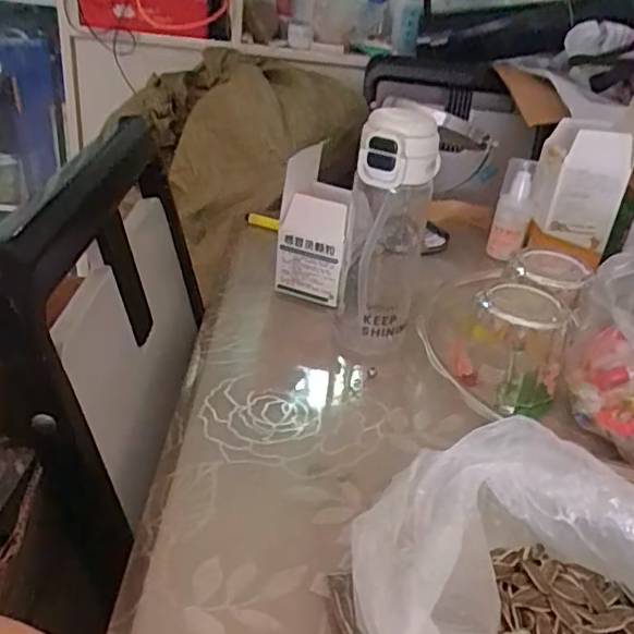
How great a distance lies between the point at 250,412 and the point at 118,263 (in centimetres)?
16.7

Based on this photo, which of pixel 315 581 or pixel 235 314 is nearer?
pixel 315 581

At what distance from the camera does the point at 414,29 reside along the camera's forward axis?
1.538 metres

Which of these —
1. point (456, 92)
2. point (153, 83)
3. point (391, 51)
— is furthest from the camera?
point (391, 51)

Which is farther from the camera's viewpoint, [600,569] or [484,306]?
[484,306]

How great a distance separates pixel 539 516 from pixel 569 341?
10.29 inches

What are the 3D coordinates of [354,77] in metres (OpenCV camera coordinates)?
(0.093, -0.589, 1.603)

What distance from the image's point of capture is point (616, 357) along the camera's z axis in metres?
0.599

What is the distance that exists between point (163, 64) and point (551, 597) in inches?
60.57

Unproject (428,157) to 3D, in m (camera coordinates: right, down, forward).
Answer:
(0.094, -0.134, 0.547)

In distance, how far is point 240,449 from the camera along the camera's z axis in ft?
1.643

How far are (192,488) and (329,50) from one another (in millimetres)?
1255

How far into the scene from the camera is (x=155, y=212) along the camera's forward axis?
0.790 metres

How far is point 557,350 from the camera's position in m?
0.572

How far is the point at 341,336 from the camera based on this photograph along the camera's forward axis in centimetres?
67.2

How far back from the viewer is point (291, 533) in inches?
16.81

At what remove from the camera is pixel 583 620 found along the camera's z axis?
1.153 ft

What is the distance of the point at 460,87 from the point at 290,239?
3.002 ft

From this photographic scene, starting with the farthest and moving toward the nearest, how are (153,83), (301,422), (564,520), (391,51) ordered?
(391,51) → (153,83) → (301,422) → (564,520)

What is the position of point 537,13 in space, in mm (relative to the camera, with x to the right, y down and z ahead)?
(482, -663, 1423)

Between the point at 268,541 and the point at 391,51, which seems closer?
the point at 268,541

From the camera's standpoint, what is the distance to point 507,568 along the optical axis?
1.222 feet

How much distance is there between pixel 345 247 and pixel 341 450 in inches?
9.41
